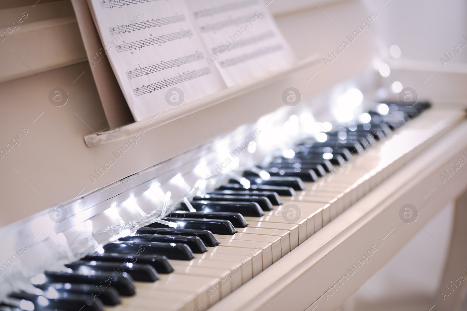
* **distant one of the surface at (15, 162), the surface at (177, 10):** the surface at (177, 10)
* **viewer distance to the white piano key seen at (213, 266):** 46.5 cm
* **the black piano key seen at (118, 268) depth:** 45.6 cm
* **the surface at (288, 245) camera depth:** 51.6 cm
